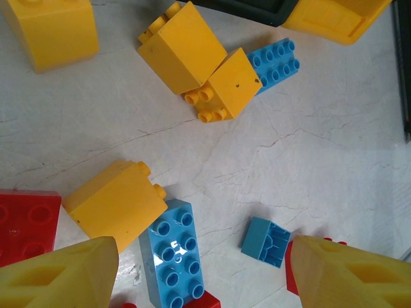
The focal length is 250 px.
- distance camera to the long blue plastic brick at (172, 256): 0.150 m
- nearest to cam (the point at (343, 121)|the point at (145, 105)): the point at (145, 105)
- estimated 3D distance, the long blue plastic brick at (172, 256) to the point at (372, 9): 0.289 m
- true distance the point at (343, 121) to the point at (111, 47): 0.286 m
- depth of the point at (350, 267): 0.068 m
- depth to the point at (111, 47): 0.150 m
- the point at (112, 131) depth estimate: 0.151 m
- depth to the point at (310, 85): 0.272 m
